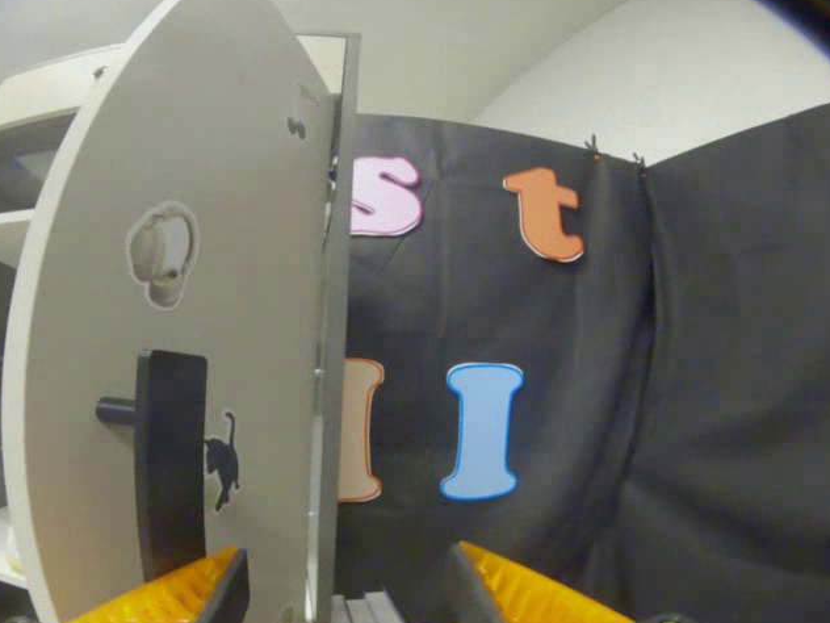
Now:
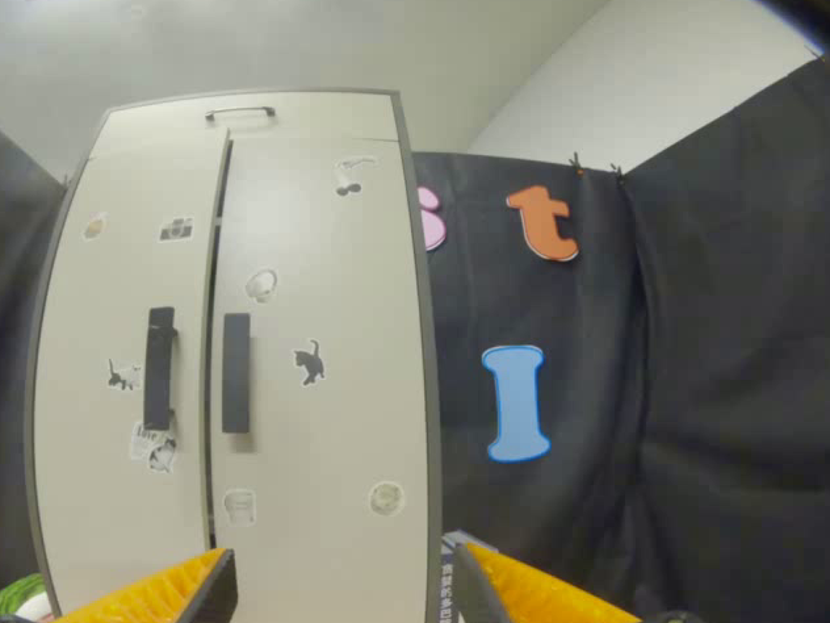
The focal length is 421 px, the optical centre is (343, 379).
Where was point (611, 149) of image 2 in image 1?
[637, 137]
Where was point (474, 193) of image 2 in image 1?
[464, 170]
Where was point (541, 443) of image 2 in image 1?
[506, 481]
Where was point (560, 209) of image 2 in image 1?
[567, 199]
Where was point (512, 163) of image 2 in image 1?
[516, 139]
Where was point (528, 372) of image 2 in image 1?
[502, 397]
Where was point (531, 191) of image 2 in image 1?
[534, 173]
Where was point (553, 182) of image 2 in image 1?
[563, 165]
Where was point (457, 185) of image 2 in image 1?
[444, 159]
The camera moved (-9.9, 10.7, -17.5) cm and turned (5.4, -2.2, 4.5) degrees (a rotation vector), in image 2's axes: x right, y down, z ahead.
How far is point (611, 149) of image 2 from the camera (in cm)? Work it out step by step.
Same point in image 1: (637, 137)
Lens distortion: too large to triangulate
Estimated depth ≈ 108.6 cm
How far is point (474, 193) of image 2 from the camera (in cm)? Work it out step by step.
Same point in image 1: (464, 170)
Lens distortion: too large to triangulate
Estimated depth ≈ 104.1 cm
